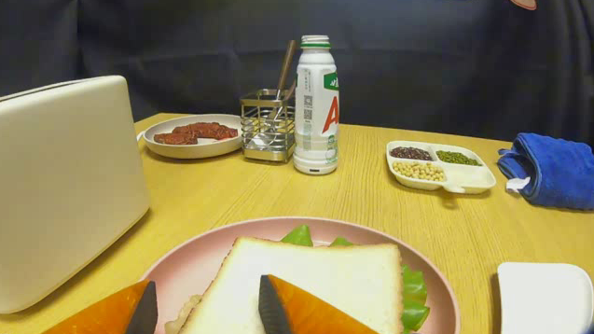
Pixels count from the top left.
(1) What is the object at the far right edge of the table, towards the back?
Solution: A folded blue cloth
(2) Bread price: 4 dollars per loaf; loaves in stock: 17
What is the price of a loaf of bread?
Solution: A loaf of bread costs 4 dollars.
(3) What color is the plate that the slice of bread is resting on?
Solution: Pink
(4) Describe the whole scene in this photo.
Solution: A light wooden table is set with food and kitchen items in front of a dark cloth backdrop, and two orange and black gripper fingers reach in from the bottom. Bread and green leaves sit on a plate at the front, with a white appliance-like object to the left. Further back are a dish of reddish food, a wire holder, a white bottle, a divided dish of beans and a blue cloth.
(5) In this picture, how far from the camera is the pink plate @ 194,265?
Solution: Around 22.2 centimeters
